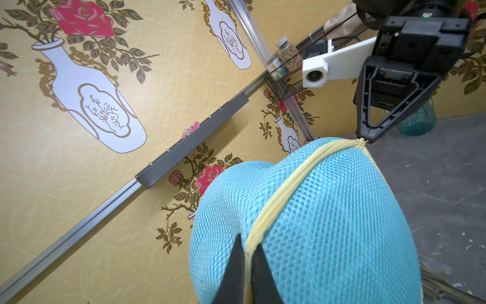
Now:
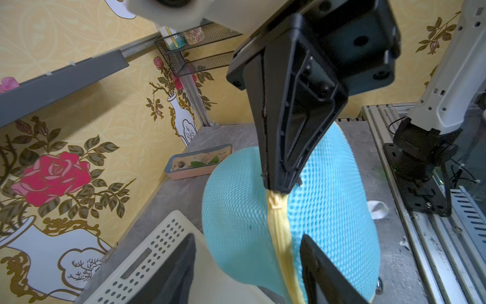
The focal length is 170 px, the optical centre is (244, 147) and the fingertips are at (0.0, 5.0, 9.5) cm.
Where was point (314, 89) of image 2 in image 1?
[398, 82]
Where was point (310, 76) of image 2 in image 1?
[387, 76]
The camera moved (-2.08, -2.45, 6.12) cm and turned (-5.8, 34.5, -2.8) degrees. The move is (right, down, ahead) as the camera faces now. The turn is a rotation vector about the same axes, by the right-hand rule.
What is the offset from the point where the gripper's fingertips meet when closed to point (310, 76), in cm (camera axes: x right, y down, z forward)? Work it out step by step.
Match in image 1: (387, 76)
Lens distortion: small
With the camera's turn undone = (387, 76) rotated by (5.8, -34.5, 2.8) degrees = (266, 78)
Parallax in x = 266 - 310 = -44 px
Pixels from centre = 266 - 244 = 22 px
Depth = (focal length * move right - pixels from centre * move ahead) / parallax = (170 * (-2.08) - 22 * 6.12) / (-44) = (-353.6 - 134.64) / (-44) = -488.24 / (-44) = 11.1 cm
Right of the camera ≈ 4.3 cm
Down from the camera ≈ -4.4 cm
Offset = (right, down, depth) - fingertips = (4.3, -4.4, 11.1) - (0.0, 5.0, 9.5) = (4.3, -9.4, 1.6) cm
Between the fingers? no
